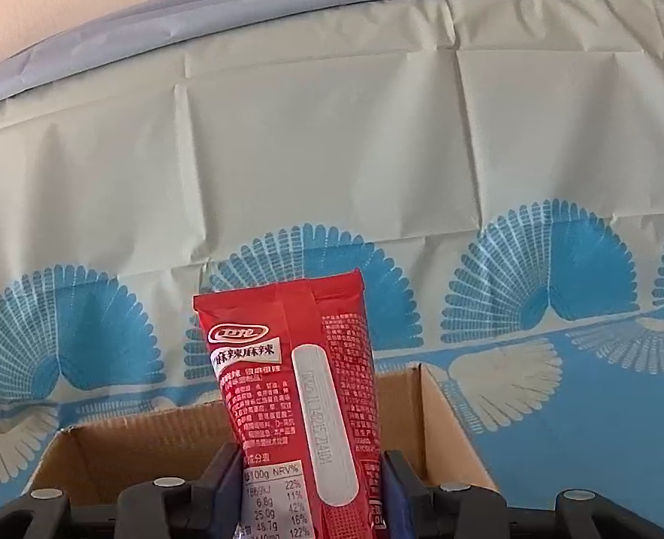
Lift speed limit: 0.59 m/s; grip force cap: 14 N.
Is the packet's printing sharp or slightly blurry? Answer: Slightly blurry
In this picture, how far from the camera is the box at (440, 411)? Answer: About 0.355 meters from the camera.
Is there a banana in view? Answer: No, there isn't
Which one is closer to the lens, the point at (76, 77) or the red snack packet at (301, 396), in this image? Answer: The red snack packet at (301, 396) is closest.
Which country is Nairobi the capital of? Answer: Nairobi is the capital of Kenya.
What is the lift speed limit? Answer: The lift speed limit is 0.59 m/s.
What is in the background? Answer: Pale and blue fabric with a blue fan-like pattern hangs behind the scene.
